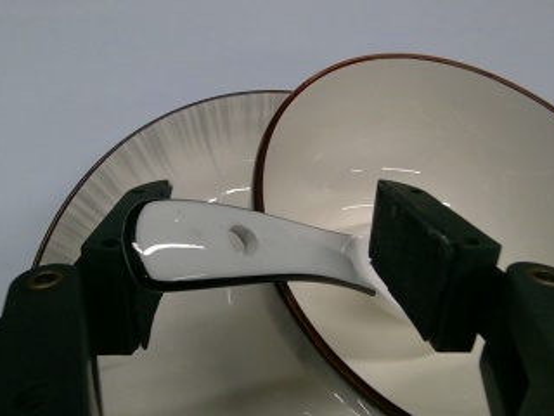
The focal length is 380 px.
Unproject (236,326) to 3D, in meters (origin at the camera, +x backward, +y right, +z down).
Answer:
(-0.141, -0.015, 0.045)

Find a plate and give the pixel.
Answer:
(144, 174)

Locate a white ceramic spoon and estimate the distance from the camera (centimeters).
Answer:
[229,248], 6.9 centimeters

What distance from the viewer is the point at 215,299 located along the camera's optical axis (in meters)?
0.144

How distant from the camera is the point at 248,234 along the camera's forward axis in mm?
75

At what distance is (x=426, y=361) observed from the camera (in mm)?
144

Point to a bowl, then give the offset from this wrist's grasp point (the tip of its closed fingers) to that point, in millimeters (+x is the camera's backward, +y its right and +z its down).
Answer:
(438,156), offset (-34, 59, -21)

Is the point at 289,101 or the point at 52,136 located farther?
the point at 52,136

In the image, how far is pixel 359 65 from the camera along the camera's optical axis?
12.2cm

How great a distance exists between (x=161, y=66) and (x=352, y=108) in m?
0.125

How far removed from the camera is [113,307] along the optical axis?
0.066m

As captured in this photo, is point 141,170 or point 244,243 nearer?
point 244,243

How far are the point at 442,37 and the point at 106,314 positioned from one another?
0.278 meters

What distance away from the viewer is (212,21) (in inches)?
9.06

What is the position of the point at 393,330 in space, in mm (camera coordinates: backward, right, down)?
(-151, 46, 48)

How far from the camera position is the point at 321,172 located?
0.455 feet

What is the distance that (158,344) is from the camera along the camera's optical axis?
5.17 inches

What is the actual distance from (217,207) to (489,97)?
0.108 meters

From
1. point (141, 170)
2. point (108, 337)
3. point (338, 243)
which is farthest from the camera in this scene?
point (141, 170)

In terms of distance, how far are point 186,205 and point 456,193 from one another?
12.1 centimetres
